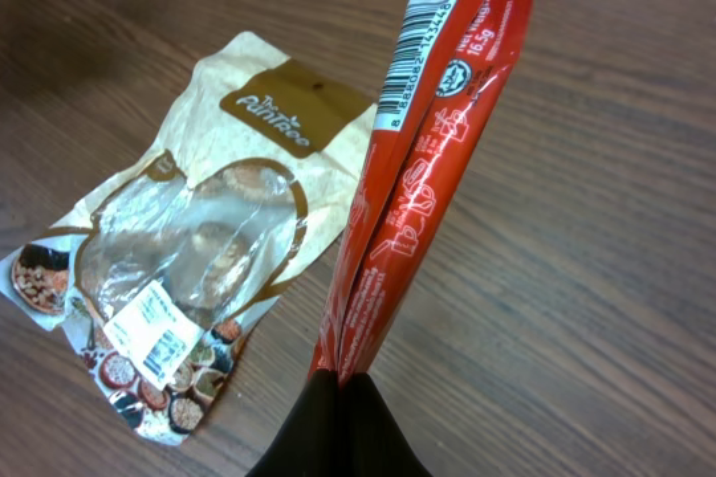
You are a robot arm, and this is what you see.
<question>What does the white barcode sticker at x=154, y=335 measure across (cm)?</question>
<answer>4.2 centimeters</answer>
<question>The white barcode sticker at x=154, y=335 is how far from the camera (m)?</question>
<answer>0.224 meters</answer>
